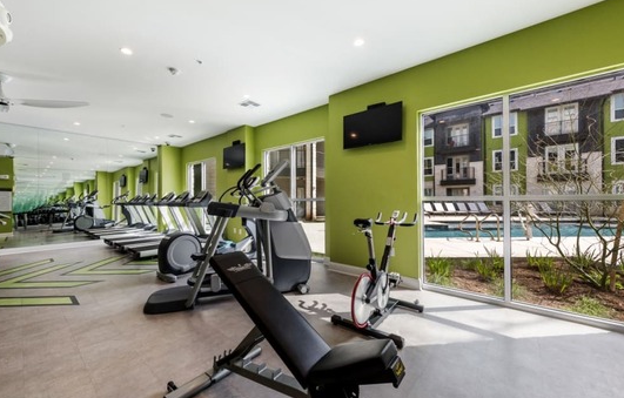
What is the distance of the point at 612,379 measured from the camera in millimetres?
2081

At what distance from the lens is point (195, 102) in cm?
529

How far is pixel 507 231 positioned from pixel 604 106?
63.7 inches

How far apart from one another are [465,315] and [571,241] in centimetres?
155

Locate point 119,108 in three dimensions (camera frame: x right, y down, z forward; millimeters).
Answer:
(-3966, -1856, 5440)

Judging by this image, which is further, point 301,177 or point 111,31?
point 301,177

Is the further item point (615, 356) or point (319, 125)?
point (319, 125)

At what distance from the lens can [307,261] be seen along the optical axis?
3806mm

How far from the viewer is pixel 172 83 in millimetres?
4395

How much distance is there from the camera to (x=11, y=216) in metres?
6.91

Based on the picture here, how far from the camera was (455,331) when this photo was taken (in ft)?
9.08

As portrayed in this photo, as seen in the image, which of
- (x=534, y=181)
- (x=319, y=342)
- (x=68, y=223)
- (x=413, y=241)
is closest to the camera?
(x=319, y=342)

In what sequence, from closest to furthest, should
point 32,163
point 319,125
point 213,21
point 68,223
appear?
1. point 213,21
2. point 319,125
3. point 32,163
4. point 68,223

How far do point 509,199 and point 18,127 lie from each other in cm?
1007

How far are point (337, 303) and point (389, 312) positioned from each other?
67cm

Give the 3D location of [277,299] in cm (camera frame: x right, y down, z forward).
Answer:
(-21, 61, 168)

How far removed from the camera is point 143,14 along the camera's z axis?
2.76 metres

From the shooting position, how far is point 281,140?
21.4 feet

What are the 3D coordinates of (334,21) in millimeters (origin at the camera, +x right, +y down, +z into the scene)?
(228, -1933, 3044)

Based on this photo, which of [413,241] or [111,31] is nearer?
[111,31]

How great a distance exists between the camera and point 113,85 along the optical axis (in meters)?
4.34

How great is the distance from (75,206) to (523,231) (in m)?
11.1

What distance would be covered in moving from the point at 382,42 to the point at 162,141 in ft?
24.9
